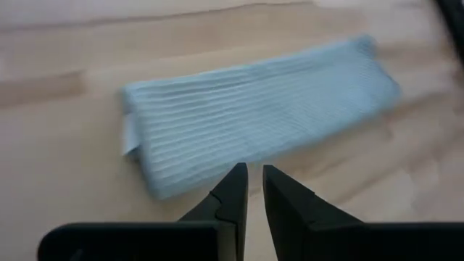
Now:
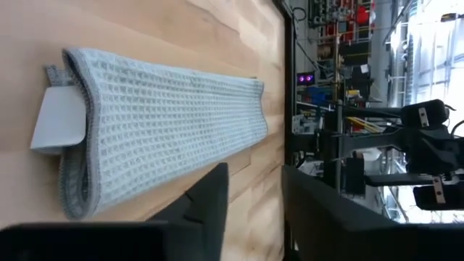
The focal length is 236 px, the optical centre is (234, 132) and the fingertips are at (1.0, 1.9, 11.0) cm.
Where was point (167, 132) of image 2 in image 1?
[227, 124]
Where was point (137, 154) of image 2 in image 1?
[192, 147]
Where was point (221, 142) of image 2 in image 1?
[310, 119]
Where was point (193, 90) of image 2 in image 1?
[254, 79]
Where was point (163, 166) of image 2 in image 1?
[227, 154]
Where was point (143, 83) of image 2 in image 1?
[188, 91]
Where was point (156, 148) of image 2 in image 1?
[217, 140]
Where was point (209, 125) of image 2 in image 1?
[288, 106]
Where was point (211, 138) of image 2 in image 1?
[292, 118]
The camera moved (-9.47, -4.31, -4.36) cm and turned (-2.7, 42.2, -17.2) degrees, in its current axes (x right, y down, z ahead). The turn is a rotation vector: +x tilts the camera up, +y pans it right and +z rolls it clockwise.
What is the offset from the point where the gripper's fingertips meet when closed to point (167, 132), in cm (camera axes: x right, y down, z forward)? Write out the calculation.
Same point in image 1: (227, 124)
Lens distortion: small
Without the rotation = (227, 124) rotated by (2.7, -42.2, 17.2) degrees = (17, 71)
Shift in x = 17 - 167 = -150 px
Pixels from centre = 17 - 234 = -217 px
Depth = (focal length × move right - pixels from centre × move ahead) / shift = (236 × (-9.47) - (-217) × (-4.36)) / (-150) = (-2234.92 - 946.12) / (-150) = -3181.04 / (-150) = 21.2 cm
Right of the camera = (x - centre x) × depth / focal length = (167 - 234) × 21.2 / 236 = -6.0 cm
Down from the camera = (y - centre y) × depth / focal length = (132 - 132) × 21.2 / 236 = 0.0 cm
From the fingertips = (right, down, depth) - fingertips = (-6.0, 0.0, 21.2) - (1.0, 1.9, 11.0) = (-7.0, -1.9, 10.2) cm
Between the fingers? no
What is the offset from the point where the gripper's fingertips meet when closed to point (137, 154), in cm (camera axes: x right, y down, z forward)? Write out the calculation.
Same point in image 1: (192, 147)
Lens distortion: small
Without the rotation = (192, 147) rotated by (2.7, -42.2, 17.2) degrees = (-70, 82)
Shift in x = -70 - 137 = -207 px
Pixels from centre = -70 - 234 = -304 px
Depth = (focal length × move right - pixels from centre × move ahead) / shift = (236 × (-9.47) - (-304) × (-4.36)) / (-207) = (-2234.92 - 1325.44) / (-207) = -3560.36 / (-207) = 17.2 cm
Right of the camera = (x - centre x) × depth / focal length = (137 - 234) × 17.2 / 236 = -7.1 cm
Down from the camera = (y - centre y) × depth / focal length = (154 - 132) × 17.2 / 236 = 1.6 cm
From the fingertips = (right, down, depth) - fingertips = (-7.1, 1.6, 17.2) - (1.0, 1.9, 11.0) = (-8.1, -0.3, 6.2) cm
Between the fingers? no
